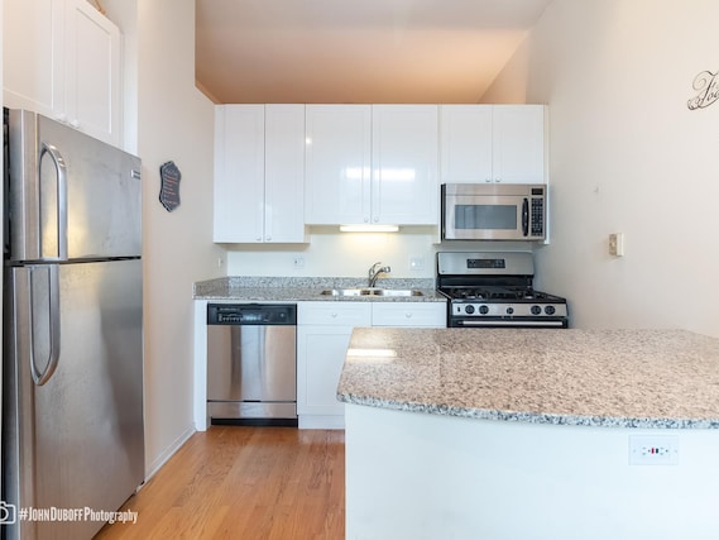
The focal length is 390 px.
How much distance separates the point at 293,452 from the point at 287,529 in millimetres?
695

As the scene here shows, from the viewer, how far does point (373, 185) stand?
118 inches

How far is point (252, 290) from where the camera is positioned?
10.7 ft

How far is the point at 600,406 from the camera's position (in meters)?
0.79

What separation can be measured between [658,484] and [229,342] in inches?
97.6

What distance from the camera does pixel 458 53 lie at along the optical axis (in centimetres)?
323

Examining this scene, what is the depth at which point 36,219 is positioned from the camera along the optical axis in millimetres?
1293

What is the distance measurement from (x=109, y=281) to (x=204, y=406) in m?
1.42

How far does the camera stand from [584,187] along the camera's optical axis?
230 centimetres

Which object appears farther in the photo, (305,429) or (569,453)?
(305,429)

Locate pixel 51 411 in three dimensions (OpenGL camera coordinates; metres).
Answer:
(-1.05, -0.48, -1.37)

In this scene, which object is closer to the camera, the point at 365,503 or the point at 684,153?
the point at 365,503

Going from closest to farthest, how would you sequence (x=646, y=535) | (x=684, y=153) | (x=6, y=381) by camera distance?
1. (x=646, y=535)
2. (x=6, y=381)
3. (x=684, y=153)

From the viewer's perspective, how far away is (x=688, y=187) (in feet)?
4.84

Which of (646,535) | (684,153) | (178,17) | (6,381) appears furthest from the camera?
(178,17)

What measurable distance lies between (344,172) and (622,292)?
79.1 inches

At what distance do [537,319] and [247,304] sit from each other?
1.96 metres

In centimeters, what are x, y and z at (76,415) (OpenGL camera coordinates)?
(-105, -54, -149)

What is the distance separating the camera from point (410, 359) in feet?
3.68

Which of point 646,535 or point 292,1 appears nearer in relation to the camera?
point 646,535

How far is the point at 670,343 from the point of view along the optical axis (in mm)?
1306

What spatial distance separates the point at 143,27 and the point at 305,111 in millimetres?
1172

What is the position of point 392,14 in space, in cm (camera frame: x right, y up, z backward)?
(23, 179, -271)
